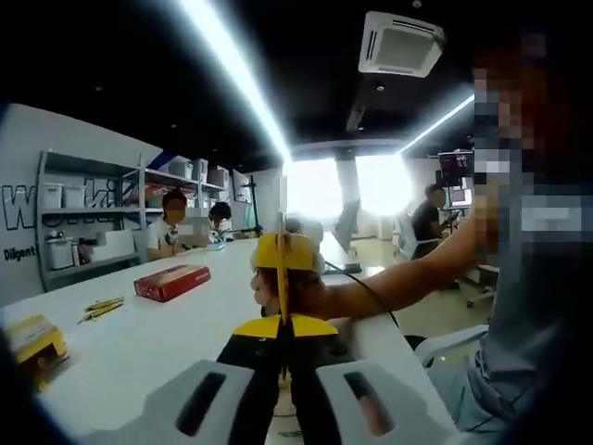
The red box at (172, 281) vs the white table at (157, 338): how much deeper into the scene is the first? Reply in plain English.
I'd say 0.7 feet.
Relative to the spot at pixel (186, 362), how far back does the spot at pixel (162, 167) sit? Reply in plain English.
Depth difference is 9.1 feet.
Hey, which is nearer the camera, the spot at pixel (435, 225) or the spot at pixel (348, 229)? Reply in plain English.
The spot at pixel (348, 229) is the nearer one.
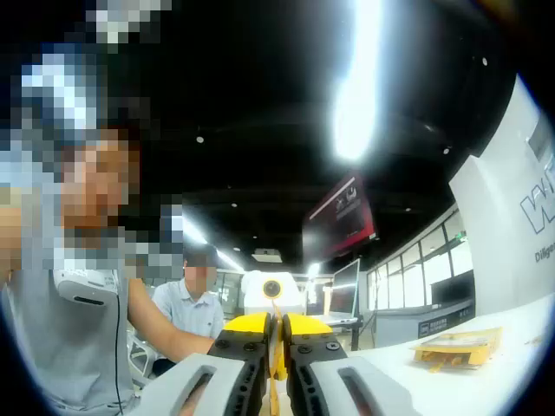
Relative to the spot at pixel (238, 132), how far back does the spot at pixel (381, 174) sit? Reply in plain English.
Depth difference is 1.7 feet.
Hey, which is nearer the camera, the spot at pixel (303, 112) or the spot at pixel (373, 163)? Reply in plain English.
The spot at pixel (303, 112) is the nearer one.
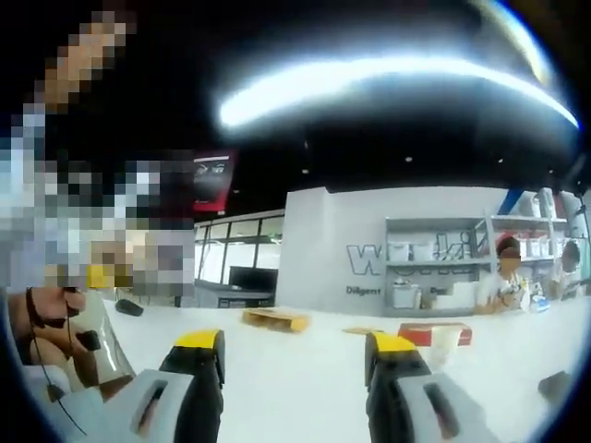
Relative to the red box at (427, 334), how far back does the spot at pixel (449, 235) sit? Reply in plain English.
Depth difference is 5.7 feet.
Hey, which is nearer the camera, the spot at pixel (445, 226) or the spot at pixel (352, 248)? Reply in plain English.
The spot at pixel (445, 226) is the nearer one.
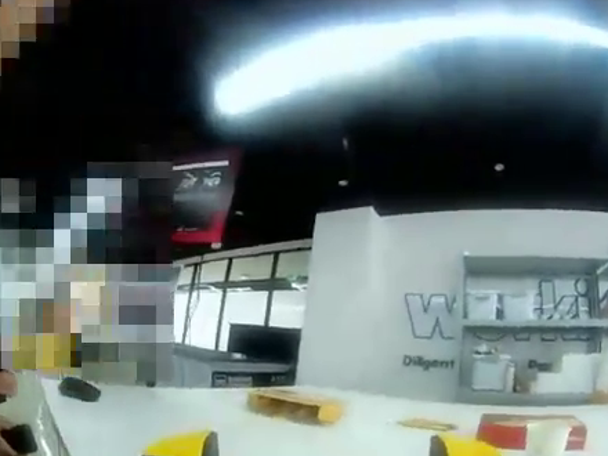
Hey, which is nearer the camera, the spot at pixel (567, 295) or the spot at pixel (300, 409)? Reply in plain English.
The spot at pixel (300, 409) is the nearer one.
